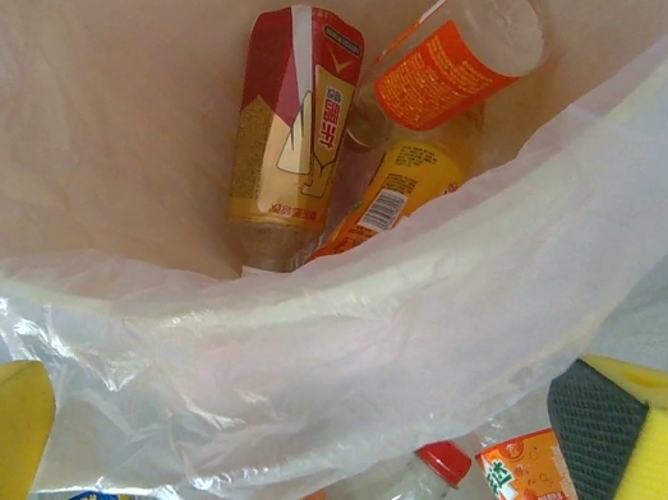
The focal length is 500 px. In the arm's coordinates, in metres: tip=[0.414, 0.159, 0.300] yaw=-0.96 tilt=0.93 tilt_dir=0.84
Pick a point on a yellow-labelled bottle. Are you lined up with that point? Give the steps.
Yellow-labelled bottle: pixel (401, 181)
Going straight down, the gripper lands at: (300, 384)
Offset right in the picture ≈ 0.009 m
Offset up in the picture ≈ 0.137 m
Picture right, in the arm's axes = (cos(yaw), sin(yaw)) = (cos(-0.96), sin(-0.96)) = (0.574, -0.819)
Picture up, in the arm's axes = (-sin(yaw), cos(yaw)) = (0.819, 0.574)
Move = offset right · picture right + offset up · picture up = 0.009 · (0.574, -0.819) + 0.137 · (0.819, 0.574) = (0.117, 0.071) m
Target = tip + move = (0.414, 0.159) + (0.117, 0.071) = (0.531, 0.230) m
Length of the move = √(0.117² + 0.071²) = 0.137 m
Lined up (within 0.02 m)? 0.137 ≥ 0.02, so no
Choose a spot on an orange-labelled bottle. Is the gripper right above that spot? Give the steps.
Orange-labelled bottle: pixel (450, 66)
Going straight down, the gripper lands at: (300, 384)
Offset right in the picture ≈ 0.044 m
Offset up in the picture ≈ 0.157 m
Picture right, in the arm's axes = (cos(yaw), sin(yaw)) = (cos(-0.96), sin(-0.96)) = (0.574, -0.819)
Picture up, in the arm's axes = (-sin(yaw), cos(yaw)) = (0.819, 0.574)
Move = offset right · picture right + offset up · picture up = 0.044 · (0.574, -0.819) + 0.157 · (0.819, 0.574) = (0.154, 0.054) m
Target = tip + move = (0.414, 0.159) + (0.154, 0.054) = (0.568, 0.213) m
Length of the move = √(0.154² + 0.054²) = 0.163 m
Lined up (within 0.02 m)? 0.163 ≥ 0.02, so no
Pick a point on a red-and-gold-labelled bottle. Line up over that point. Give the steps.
Red-and-gold-labelled bottle: pixel (294, 132)
Going straight down, the gripper lands at: (300, 384)
Offset right in the picture ≈ -0.046 m
Offset up in the picture ≈ 0.153 m
Picture right, in the arm's axes = (cos(yaw), sin(yaw)) = (cos(-0.96), sin(-0.96)) = (0.574, -0.819)
Picture up, in the arm's axes = (-sin(yaw), cos(yaw)) = (0.819, 0.574)
Move = offset right · picture right + offset up · picture up = -0.046 · (0.574, -0.819) + 0.153 · (0.819, 0.574) = (0.099, 0.125) m
Target = tip + move = (0.414, 0.159) + (0.099, 0.125) = (0.513, 0.284) m
Length of the move = √(0.099² + 0.125²) = 0.159 m
Lined up before moving (within 0.02 m)? 0.159 ≥ 0.02, so no
